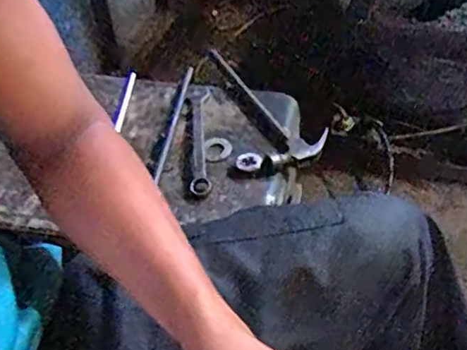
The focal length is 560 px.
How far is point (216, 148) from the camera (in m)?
0.774
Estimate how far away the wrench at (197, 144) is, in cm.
78.7
